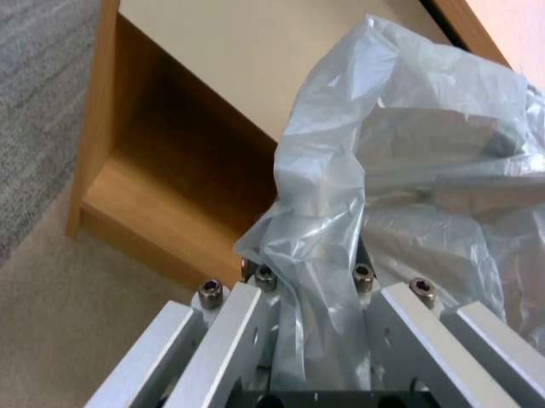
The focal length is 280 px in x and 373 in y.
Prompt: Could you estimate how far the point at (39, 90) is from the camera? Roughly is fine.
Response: The point at (39, 90) sits about 0.46 metres away.

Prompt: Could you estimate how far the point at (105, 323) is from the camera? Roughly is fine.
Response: The point at (105, 323) sits about 0.37 metres away.

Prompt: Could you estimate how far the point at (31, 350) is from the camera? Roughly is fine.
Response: The point at (31, 350) sits about 0.31 metres away.

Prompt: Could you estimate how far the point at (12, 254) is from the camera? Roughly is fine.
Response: The point at (12, 254) sits about 0.34 metres away.

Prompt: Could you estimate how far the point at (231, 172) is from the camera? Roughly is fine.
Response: The point at (231, 172) sits about 0.55 metres away.

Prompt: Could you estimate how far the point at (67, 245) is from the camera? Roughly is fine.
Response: The point at (67, 245) sits about 0.38 metres away.

